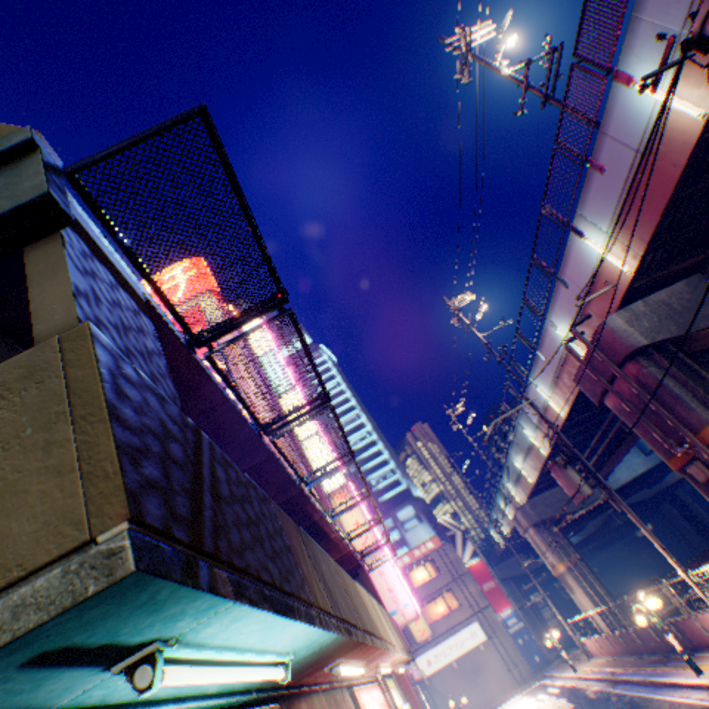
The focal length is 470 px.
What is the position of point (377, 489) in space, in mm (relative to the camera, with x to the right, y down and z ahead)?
(3344, 21789, 77062)

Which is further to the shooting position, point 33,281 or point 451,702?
point 451,702

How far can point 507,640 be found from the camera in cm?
4052

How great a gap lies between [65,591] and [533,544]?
127 feet

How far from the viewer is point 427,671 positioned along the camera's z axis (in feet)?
131

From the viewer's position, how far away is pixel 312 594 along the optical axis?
4.10m

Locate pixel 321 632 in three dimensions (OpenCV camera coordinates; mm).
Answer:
(-300, 2361, 4032)

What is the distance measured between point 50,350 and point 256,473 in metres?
6.40

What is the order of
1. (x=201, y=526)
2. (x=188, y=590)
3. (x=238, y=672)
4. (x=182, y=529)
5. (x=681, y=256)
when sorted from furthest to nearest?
1. (x=681, y=256)
2. (x=238, y=672)
3. (x=201, y=526)
4. (x=182, y=529)
5. (x=188, y=590)

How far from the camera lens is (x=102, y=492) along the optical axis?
1.68 m

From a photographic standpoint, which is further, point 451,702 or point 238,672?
point 451,702

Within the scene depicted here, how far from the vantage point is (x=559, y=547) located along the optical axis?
33.0 metres

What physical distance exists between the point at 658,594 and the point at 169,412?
48.6 metres

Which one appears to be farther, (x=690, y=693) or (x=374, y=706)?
(x=690, y=693)

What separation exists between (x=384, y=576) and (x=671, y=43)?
21630 mm

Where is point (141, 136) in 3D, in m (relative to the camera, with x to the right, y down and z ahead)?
(-1.59, -1.61, 3.37)

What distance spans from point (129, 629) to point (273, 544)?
182 centimetres

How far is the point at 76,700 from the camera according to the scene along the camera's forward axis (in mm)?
2210

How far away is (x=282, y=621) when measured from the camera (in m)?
3.04

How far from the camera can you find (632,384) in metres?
16.0

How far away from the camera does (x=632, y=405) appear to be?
16.9 meters

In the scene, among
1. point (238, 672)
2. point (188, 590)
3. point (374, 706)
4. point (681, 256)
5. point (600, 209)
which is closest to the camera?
point (188, 590)

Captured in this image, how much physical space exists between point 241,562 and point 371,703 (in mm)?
9774
